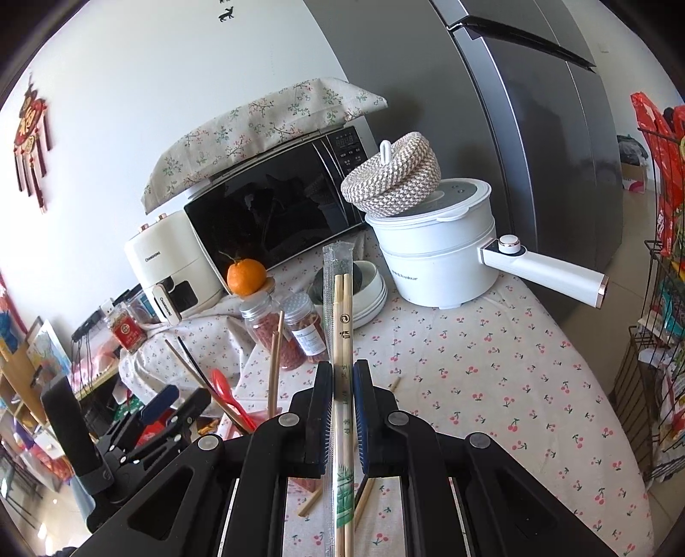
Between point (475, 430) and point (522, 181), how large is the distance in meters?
0.443

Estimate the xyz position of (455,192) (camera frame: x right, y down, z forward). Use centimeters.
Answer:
(19.1, -18.8, 40.0)

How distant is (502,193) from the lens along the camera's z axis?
17.70 inches

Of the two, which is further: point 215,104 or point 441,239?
point 215,104

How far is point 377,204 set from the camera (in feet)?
1.226

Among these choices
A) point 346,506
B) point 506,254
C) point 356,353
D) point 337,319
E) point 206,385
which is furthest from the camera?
point 356,353

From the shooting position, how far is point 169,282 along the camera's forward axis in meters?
0.591

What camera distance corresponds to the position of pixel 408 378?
1.192 ft

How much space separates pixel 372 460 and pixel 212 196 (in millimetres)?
604

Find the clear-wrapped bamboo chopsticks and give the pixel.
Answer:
[343,326]

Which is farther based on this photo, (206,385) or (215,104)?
(215,104)

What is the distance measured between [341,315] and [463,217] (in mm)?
274

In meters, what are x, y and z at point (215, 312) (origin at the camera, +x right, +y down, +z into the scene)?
(-0.342, 0.028, 0.644)

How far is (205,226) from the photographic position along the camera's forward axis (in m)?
0.526

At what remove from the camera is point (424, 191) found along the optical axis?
35.4 centimetres

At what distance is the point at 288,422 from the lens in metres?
0.072

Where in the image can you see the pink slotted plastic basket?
(257, 418)

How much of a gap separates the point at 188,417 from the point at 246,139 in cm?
53.2

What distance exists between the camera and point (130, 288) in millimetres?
790
